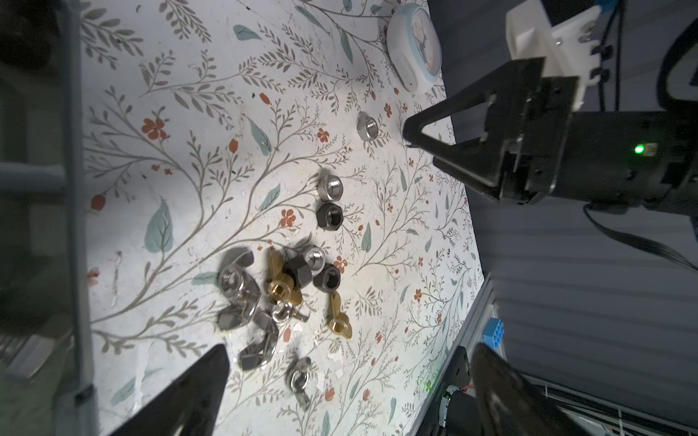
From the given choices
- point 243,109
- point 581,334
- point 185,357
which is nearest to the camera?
point 185,357

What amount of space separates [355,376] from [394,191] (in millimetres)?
213

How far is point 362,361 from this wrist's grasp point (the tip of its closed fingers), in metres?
0.204

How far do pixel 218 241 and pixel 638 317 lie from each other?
68.2cm

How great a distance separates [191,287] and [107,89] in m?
0.119

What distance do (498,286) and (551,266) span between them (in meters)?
0.121

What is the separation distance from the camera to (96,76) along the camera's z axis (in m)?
0.137

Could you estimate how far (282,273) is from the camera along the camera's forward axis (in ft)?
0.658

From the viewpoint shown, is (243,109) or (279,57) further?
(279,57)

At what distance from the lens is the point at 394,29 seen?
0.323 meters

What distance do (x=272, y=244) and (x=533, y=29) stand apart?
249 mm

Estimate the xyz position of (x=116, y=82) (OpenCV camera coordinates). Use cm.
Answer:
(-13.6, -7.4, 14.3)

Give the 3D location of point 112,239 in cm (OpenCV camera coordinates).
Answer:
(-13.4, 1.1, 13.8)

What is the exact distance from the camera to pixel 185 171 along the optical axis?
0.165m

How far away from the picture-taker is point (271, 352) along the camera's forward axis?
18.4 cm

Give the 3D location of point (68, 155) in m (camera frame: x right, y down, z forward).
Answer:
(-0.110, -0.023, 0.095)

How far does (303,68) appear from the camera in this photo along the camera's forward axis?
0.238 metres

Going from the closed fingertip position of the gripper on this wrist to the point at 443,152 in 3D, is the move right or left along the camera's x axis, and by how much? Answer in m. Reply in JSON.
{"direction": "right", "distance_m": 0.067}

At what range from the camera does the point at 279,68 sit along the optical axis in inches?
8.66

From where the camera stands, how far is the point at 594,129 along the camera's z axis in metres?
0.153

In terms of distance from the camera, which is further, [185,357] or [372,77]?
[372,77]

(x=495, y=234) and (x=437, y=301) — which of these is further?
(x=495, y=234)

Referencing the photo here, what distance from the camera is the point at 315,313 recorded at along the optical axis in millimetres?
233

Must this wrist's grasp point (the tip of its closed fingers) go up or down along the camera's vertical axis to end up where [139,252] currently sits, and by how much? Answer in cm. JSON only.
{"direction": "up", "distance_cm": 3.2}

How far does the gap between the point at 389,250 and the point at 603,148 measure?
21.3 centimetres

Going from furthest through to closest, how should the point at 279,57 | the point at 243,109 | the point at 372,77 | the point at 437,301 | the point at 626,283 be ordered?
the point at 626,283 > the point at 437,301 > the point at 372,77 > the point at 279,57 > the point at 243,109

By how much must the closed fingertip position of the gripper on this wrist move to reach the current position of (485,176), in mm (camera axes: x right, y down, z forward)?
(84, -75, 57)
